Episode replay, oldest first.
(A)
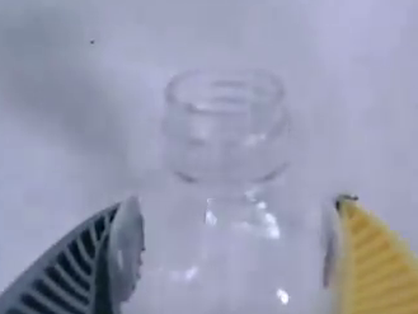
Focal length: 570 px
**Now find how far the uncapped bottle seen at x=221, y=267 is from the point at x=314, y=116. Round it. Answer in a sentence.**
My estimate is 4cm.

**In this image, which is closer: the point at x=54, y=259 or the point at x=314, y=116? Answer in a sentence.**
I'd say the point at x=54, y=259.

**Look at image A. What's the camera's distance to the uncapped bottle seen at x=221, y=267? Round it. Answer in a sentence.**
I'd estimate 14cm.

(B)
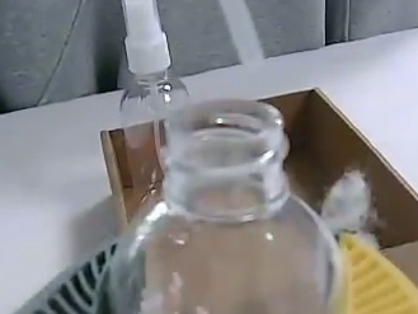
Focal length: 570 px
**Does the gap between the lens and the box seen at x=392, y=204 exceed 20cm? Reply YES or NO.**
YES.

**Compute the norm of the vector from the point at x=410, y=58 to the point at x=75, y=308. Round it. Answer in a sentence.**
The distance is about 47cm.

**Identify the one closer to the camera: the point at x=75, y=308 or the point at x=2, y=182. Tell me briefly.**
The point at x=75, y=308, I think.

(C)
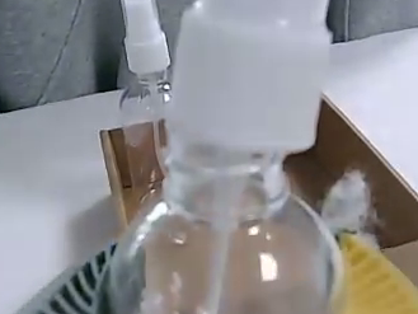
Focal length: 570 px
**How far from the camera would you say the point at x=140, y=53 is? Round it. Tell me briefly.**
Maybe 31cm.

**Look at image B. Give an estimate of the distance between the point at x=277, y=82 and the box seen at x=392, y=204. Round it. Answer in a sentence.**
I'd say 21cm.

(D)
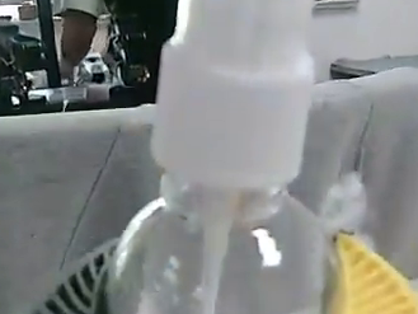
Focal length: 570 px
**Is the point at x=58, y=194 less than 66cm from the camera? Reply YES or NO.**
YES.

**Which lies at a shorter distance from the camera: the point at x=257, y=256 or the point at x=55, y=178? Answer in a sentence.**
It looks like the point at x=257, y=256 is nearer.

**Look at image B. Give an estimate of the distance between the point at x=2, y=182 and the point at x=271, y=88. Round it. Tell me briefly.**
23cm or so.

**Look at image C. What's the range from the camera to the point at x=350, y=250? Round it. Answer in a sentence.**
That's 11cm.

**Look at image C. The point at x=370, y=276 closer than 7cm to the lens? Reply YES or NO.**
NO.

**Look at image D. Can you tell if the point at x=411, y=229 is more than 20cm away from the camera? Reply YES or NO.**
YES.

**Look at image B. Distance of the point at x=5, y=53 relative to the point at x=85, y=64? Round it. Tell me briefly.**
About 7cm, straight-line.

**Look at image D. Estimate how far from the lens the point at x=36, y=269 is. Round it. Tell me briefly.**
45cm from the camera.

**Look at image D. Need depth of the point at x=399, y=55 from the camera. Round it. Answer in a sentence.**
That's 258cm.

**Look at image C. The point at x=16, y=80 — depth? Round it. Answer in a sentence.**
The depth is 52cm.

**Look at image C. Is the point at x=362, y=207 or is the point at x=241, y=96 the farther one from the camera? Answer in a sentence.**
The point at x=362, y=207, it's more distant.

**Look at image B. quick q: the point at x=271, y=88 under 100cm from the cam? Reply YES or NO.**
YES.

